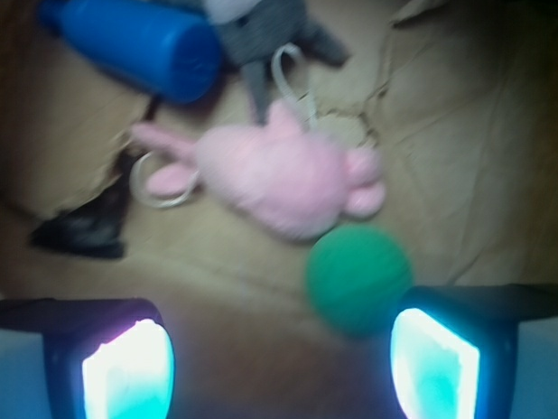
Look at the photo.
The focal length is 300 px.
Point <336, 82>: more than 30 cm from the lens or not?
No.
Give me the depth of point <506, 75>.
13.1 cm or so.
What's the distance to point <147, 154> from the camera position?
15.6 cm from the camera.
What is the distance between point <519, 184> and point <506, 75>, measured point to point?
Estimated: 5.1 cm.
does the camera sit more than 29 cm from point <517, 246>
No.
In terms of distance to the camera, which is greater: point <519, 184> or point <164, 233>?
My answer is point <164, 233>.
